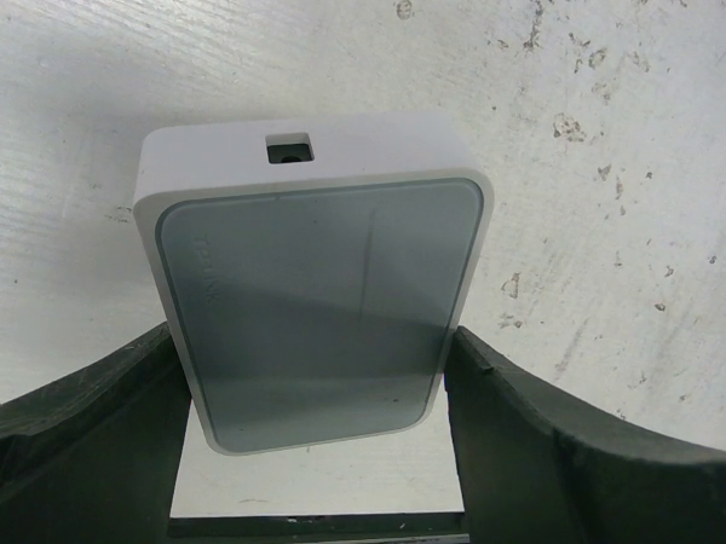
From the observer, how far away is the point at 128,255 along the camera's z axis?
18.7cm

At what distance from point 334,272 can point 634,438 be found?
6.1 centimetres

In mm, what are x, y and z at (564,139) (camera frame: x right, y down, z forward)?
(94, -62, 250)

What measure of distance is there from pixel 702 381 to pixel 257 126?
398 millimetres

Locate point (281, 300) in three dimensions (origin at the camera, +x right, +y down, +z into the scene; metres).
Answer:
(-0.018, 0.006, 0.113)

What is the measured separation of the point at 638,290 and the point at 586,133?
11.3cm

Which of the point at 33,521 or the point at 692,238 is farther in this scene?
the point at 692,238

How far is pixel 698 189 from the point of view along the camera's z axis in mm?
303

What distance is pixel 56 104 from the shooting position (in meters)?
0.160

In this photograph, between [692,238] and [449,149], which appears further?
[692,238]

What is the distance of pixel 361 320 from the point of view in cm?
12.4

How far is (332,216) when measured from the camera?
10.0 centimetres

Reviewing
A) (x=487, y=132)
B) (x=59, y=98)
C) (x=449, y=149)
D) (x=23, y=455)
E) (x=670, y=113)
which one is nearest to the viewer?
(x=23, y=455)

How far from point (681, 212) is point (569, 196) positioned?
0.088 meters

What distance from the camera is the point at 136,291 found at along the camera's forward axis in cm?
19.3

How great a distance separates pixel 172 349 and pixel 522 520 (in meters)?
0.084

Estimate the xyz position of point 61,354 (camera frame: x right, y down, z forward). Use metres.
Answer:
(-0.113, 0.031, 0.189)

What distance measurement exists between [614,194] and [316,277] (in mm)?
221

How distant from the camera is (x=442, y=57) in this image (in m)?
0.209

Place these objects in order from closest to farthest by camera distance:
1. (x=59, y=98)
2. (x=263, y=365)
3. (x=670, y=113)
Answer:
(x=263, y=365) < (x=59, y=98) < (x=670, y=113)

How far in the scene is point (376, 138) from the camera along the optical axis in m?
0.106

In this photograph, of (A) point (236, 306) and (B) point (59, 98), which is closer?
(A) point (236, 306)

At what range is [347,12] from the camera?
187 mm
